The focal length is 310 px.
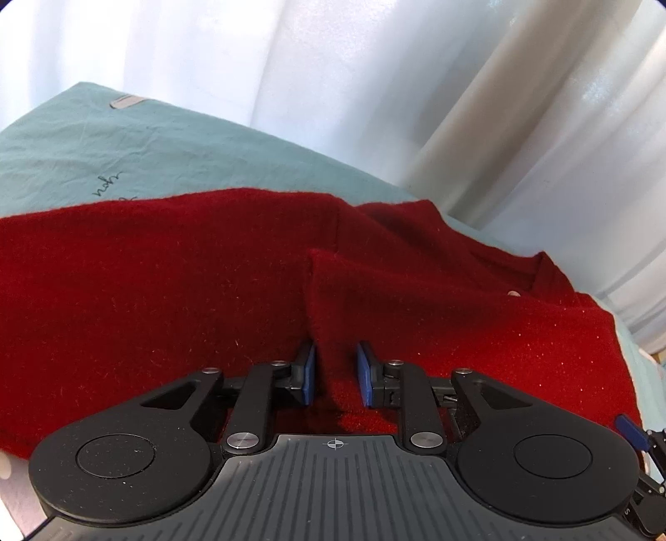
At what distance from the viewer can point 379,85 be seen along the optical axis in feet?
0.918

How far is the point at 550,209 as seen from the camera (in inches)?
14.02

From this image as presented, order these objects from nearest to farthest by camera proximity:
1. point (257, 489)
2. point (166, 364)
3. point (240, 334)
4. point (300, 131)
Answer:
point (257, 489)
point (166, 364)
point (240, 334)
point (300, 131)

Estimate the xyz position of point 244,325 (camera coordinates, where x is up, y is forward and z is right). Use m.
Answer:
(-0.028, 0.160, -0.049)

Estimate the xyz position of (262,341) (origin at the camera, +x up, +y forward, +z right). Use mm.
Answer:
(-36, 160, -39)

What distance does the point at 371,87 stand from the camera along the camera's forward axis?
0.282 m

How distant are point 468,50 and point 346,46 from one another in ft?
0.411

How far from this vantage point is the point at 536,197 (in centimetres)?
35.0

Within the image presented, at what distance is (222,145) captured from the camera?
26.2 cm

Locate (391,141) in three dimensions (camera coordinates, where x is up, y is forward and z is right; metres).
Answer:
(0.152, 0.329, 0.064)

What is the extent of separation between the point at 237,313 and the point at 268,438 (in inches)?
4.25

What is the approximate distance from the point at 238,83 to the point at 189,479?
36.4cm

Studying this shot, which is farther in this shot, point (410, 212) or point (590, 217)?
point (590, 217)

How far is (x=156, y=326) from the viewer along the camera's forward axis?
14.0 cm

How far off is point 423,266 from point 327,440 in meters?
0.205

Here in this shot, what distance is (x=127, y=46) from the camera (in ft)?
0.789

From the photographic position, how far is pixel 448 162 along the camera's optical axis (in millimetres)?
320

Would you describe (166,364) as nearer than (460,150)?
Yes

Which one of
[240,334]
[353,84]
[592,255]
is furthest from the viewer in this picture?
[592,255]

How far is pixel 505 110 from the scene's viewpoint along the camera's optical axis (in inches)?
10.09

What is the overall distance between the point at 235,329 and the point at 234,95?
285mm

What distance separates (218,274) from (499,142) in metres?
0.320

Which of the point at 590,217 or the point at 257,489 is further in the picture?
the point at 590,217
